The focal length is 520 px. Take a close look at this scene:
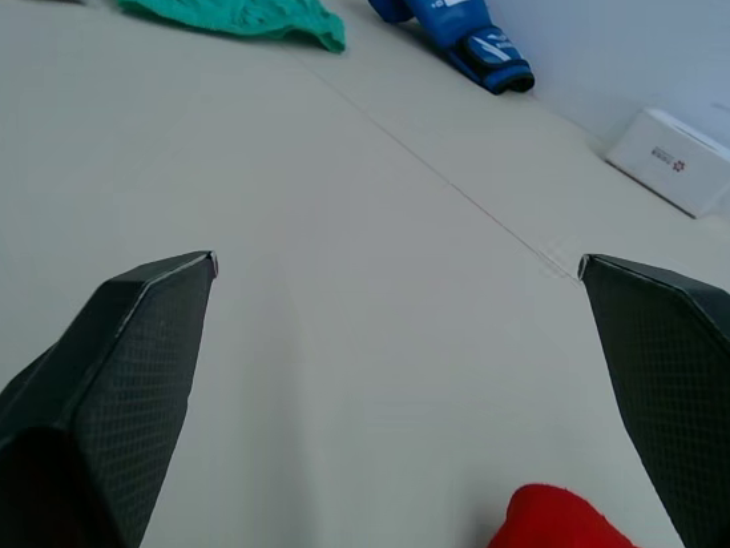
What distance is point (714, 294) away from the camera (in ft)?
0.234

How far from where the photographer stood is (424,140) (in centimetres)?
43.4

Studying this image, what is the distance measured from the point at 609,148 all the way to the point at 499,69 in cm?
17.5

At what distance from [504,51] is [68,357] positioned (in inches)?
28.22

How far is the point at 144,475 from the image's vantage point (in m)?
0.071

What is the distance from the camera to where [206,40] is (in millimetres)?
423

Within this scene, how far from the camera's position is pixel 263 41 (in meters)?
0.477

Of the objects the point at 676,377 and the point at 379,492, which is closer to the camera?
the point at 676,377

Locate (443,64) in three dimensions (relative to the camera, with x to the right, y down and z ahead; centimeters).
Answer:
(10.5, -28.0, 68.5)

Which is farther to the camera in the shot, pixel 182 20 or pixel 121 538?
pixel 182 20

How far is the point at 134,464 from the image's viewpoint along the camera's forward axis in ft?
0.223

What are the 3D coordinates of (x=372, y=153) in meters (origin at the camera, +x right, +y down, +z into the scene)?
(0.006, -0.087, 0.372)

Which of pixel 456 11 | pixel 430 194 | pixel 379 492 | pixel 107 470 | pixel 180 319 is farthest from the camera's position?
pixel 456 11

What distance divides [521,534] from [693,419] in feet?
0.332

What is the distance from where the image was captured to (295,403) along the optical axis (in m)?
0.184

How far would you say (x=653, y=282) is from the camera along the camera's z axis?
0.254 feet

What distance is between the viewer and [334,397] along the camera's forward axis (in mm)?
192

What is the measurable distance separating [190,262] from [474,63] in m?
0.658

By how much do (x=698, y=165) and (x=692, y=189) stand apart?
0.026m

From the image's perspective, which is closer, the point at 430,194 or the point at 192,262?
the point at 192,262

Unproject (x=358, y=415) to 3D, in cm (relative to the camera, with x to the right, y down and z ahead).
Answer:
(-0.2, 5.1, 19.0)

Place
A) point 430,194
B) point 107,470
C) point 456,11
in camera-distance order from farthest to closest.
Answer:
point 456,11 → point 430,194 → point 107,470

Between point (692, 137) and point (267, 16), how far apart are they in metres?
0.458
